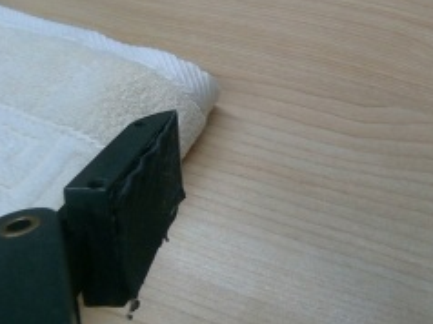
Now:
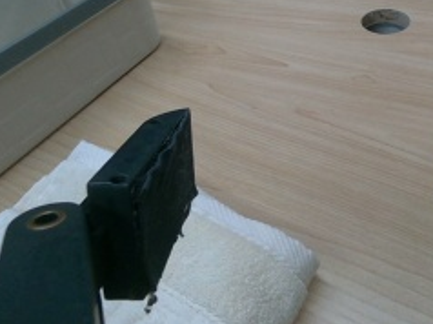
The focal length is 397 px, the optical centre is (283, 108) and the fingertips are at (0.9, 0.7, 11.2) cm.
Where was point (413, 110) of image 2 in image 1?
out of view
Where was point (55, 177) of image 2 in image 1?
out of view
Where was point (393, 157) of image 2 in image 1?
out of view
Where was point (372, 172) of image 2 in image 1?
[289, 13]
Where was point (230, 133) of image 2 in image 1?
out of view
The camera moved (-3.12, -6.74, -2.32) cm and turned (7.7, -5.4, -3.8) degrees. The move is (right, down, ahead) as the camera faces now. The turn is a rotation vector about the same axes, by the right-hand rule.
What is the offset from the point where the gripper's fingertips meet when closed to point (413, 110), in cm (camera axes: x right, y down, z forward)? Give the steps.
In image 1: out of view, so can't triangulate
Depth ~ 30.8 cm
Right of the camera = (x - centre x) * depth / focal length = (413 - 283) * 30.8 / 397 = 10.1 cm
Down from the camera = (y - centre y) * depth / focal length = (110 - 108) * 30.8 / 397 = 0.2 cm
From the fingertips = (right, down, depth) - fingertips = (10.1, 0.2, 30.8) - (0.9, 0.7, 11.2) = (9.2, -0.5, 19.6) cm
Between the fingers? no
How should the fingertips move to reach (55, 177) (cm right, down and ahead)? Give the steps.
In image 1: out of view, so can't triangulate
Depth ~ 24.9 cm
Right of the camera = (x - centre x) * depth / focal length = (55 - 283) * 24.9 / 397 = -14.3 cm
Down from the camera = (y - centre y) * depth / focal length = (177 - 108) * 24.9 / 397 = 4.3 cm
From the fingertips = (right, down, depth) - fingertips = (-14.3, 4.3, 24.9) - (0.9, 0.7, 11.2) = (-15.2, 3.6, 13.7) cm
Between the fingers? no
